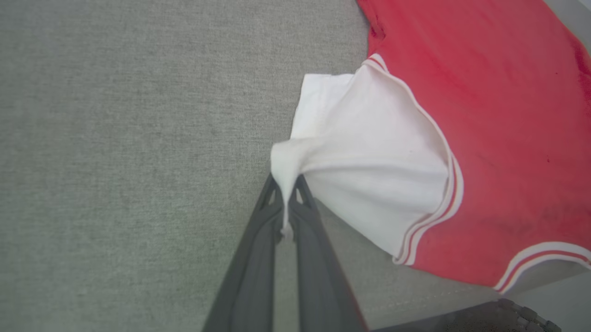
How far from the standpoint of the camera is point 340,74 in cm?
17.6

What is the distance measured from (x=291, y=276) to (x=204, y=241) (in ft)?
0.182

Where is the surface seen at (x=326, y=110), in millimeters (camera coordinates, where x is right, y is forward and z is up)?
(22, 155, 33)

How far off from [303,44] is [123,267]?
0.189m

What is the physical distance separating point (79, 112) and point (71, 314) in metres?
0.113

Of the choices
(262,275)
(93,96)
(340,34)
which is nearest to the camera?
(262,275)

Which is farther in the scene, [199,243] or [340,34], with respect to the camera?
[340,34]

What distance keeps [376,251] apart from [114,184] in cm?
16.5

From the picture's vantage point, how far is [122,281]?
0.116 m

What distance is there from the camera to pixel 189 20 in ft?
0.542

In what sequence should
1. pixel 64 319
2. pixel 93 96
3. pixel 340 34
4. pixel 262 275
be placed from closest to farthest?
pixel 262 275 → pixel 64 319 → pixel 93 96 → pixel 340 34

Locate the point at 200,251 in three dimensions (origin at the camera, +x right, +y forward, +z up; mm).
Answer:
(-54, 127, -52)

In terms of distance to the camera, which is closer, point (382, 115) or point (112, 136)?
point (112, 136)

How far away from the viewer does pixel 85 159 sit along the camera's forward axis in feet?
0.412

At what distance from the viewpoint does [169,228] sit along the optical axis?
126mm

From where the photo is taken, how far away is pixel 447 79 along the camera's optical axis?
181mm

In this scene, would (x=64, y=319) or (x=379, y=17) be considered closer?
(x=64, y=319)

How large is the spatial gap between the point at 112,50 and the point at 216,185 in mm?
117

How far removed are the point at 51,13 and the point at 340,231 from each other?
25.8cm

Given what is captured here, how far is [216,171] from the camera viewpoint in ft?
0.452

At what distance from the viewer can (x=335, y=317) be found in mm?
52

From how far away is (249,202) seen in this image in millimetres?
138

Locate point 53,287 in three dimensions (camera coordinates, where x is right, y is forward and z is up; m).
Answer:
(-0.128, 0.110, -0.068)
